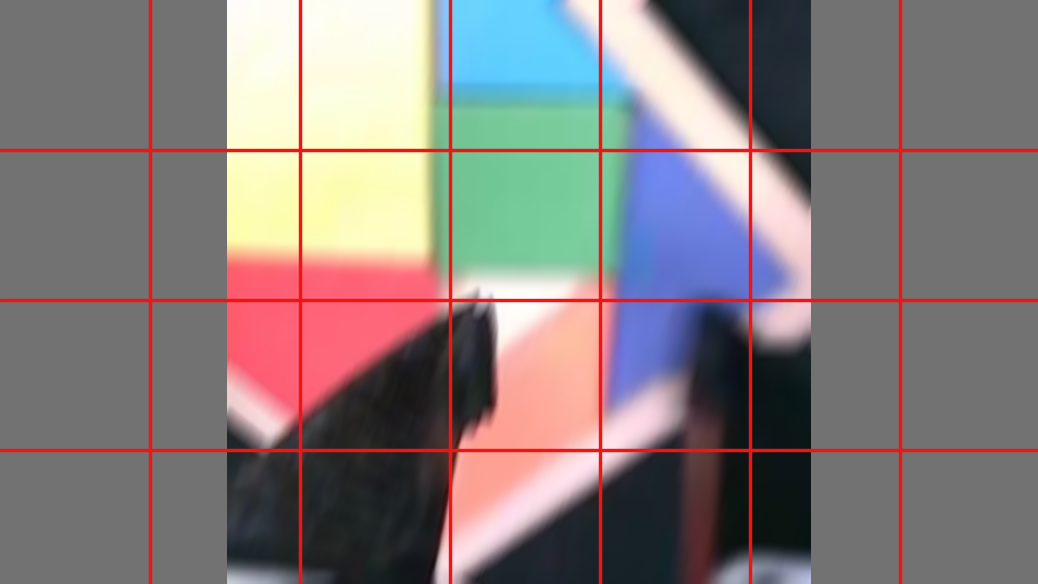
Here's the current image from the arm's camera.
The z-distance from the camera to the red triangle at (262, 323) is 0.169 m.
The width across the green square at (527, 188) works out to 0.035 m.
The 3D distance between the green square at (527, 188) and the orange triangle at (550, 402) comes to 0.049 m.
